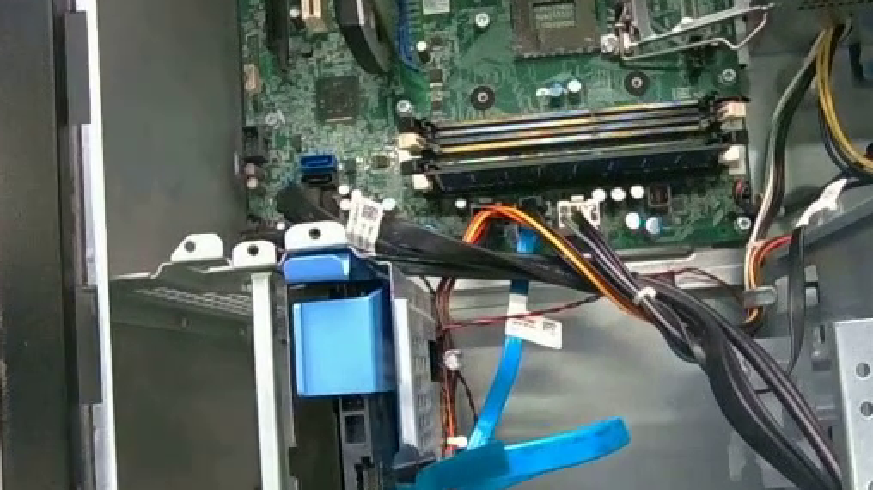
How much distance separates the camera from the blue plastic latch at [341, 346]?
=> 7.4 inches
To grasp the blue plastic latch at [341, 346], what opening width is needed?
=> 1.1 inches
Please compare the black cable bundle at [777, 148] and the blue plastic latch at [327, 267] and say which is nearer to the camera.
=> the blue plastic latch
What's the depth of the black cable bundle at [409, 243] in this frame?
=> 10.3 inches
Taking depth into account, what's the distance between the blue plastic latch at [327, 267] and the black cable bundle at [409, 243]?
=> 3.2 inches
